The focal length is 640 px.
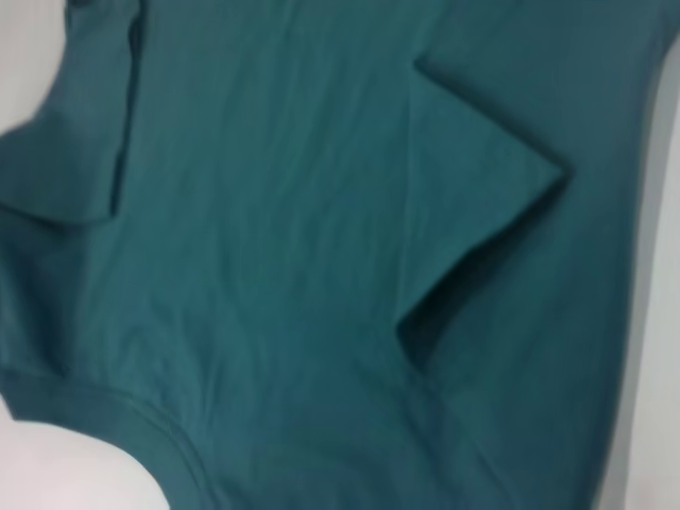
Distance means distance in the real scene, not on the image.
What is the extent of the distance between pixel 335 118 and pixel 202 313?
0.419 feet

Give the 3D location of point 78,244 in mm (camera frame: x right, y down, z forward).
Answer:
(-185, -9, 447)

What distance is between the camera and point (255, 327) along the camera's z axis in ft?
1.07

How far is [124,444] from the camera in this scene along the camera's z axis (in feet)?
1.18

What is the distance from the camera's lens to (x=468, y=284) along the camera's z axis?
0.847 ft

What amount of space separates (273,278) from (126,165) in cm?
17.8

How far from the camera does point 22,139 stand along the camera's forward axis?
20.14 inches

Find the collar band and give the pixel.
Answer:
(138,425)

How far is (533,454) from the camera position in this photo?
0.746ft

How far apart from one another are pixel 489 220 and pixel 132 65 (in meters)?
0.34

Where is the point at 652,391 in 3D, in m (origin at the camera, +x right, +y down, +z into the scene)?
(0.101, 0.044, 0.215)

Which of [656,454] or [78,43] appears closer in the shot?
[656,454]

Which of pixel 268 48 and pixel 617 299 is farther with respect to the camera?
pixel 268 48

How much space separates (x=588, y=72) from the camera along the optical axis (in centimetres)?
25.6

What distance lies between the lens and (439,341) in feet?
0.85

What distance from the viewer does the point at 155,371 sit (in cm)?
36.1

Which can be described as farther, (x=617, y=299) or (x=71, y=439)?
(x=71, y=439)

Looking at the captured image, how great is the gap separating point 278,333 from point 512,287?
0.12m
